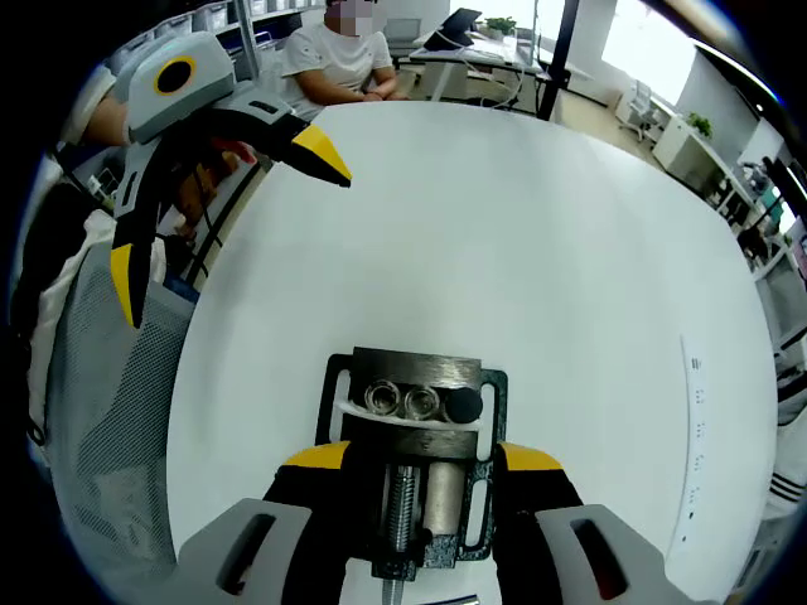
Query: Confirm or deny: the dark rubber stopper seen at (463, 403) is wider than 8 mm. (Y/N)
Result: Y
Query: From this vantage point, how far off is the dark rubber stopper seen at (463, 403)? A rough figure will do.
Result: 130 mm
